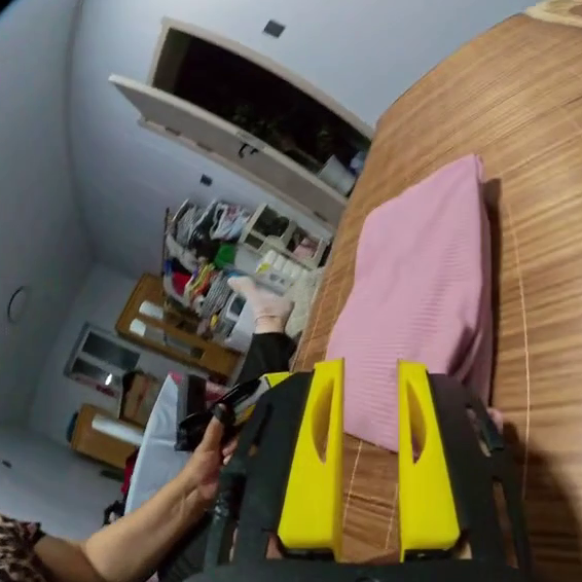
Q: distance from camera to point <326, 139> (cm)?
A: 358.9 cm.
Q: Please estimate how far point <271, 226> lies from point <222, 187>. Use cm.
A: That's roughly 67.1 cm.
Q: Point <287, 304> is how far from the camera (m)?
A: Its depth is about 0.997 m.
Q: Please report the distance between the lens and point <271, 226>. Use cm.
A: The camera is 289.2 cm from point <271, 226>.
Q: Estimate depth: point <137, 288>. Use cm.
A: Close to 462.2 cm.
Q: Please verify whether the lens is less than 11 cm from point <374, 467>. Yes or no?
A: No.
